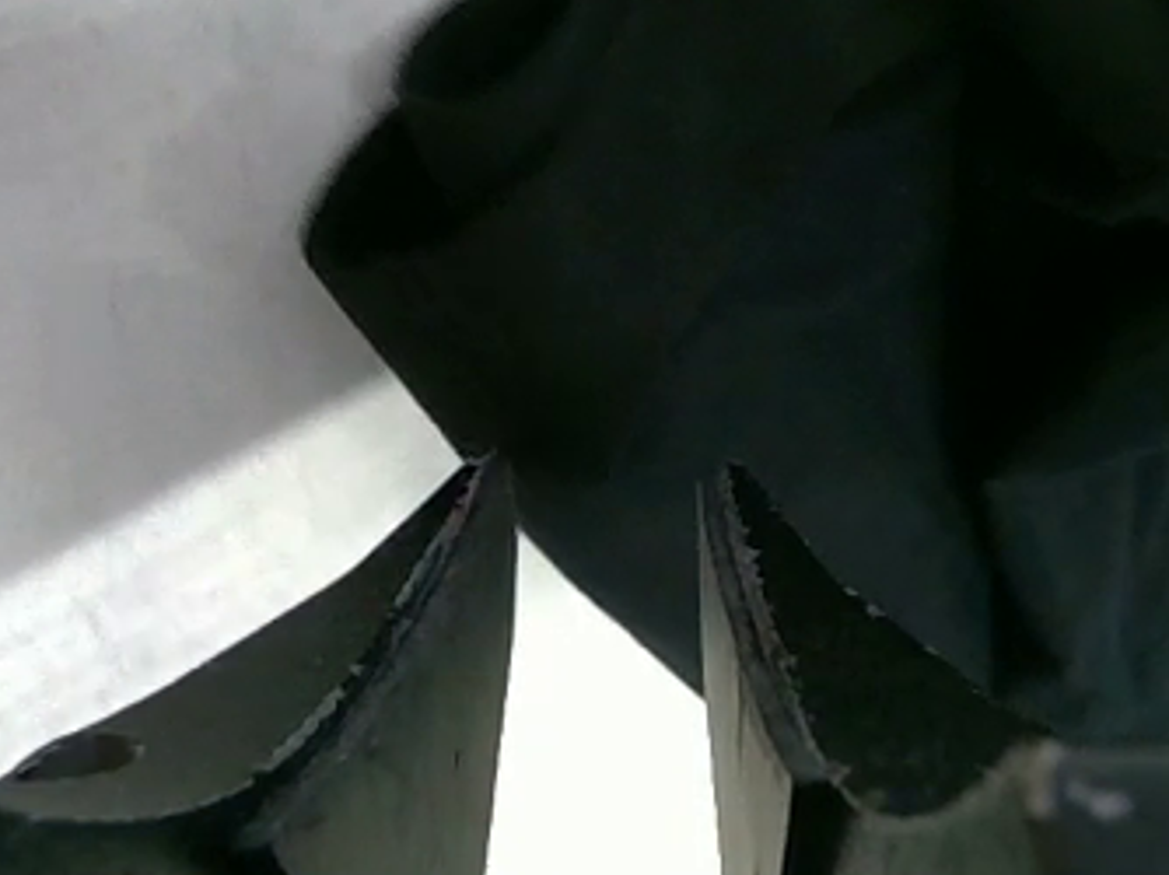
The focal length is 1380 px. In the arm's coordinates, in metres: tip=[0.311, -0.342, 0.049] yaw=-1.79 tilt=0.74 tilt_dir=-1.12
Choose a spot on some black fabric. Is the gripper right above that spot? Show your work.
Black fabric: at (831, 169)
Going straight down, the gripper lands at: (555, 439)
Error right in the image ~ 0.044 m
Error up in the image ~ 0.023 m
Image right, in the arm's axes = (cos(yaw), sin(yaw)) = (cos(-1.79), sin(-1.79)) = (-0.217, -0.976)
Image up, in the arm's axes = (-sin(yaw), cos(yaw)) = (0.976, -0.217)
Move = error right * image right + error up * image up = 0.044 * (-0.217, -0.976) + 0.023 * (0.976, -0.217) = (0.013, -0.048) m
Target = tip + move = (0.311, -0.342) + (0.013, -0.048) = (0.324, -0.390) m
Distance to move = sqrt(0.013**2 + (-0.048)**2) = 0.050 m
Lined up (within 0.02 m)? 0.050 >= 0.02, so no
